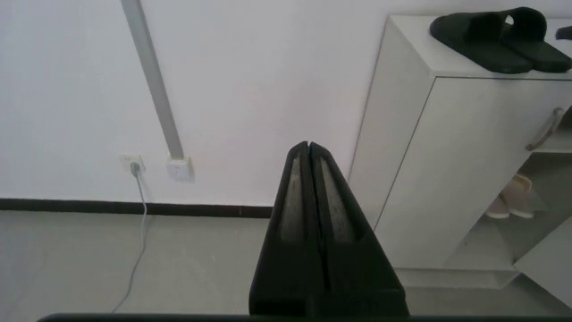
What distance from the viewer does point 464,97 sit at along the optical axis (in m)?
0.515

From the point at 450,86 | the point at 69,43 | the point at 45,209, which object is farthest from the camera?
the point at 45,209

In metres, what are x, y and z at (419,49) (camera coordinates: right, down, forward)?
(0.258, -0.220, 0.546)

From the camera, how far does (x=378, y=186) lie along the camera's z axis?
2.509ft

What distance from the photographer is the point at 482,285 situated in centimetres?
108.5

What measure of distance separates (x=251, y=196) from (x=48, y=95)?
2.353 feet

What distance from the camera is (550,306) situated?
3.527ft

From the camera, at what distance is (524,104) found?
1.745ft

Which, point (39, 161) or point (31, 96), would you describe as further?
point (39, 161)

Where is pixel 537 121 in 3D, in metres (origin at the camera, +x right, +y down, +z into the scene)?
(0.500, -0.086, 0.560)

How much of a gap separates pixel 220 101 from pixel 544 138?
775 mm

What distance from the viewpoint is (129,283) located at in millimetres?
1016

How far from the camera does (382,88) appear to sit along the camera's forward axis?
729 mm

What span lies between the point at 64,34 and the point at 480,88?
95.7 cm

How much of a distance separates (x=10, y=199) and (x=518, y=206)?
1808mm

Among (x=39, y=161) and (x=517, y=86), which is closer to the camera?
(x=517, y=86)

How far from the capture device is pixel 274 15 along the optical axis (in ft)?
2.348

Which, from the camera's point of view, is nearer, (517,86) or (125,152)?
(517,86)

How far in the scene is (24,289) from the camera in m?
0.984

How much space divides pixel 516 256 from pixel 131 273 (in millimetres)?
1316

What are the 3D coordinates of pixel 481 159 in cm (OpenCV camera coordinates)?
(43.2, -1.2, 62.5)

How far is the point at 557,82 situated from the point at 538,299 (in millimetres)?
1007

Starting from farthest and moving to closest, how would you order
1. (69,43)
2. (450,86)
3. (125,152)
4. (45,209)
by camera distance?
(45,209), (125,152), (69,43), (450,86)
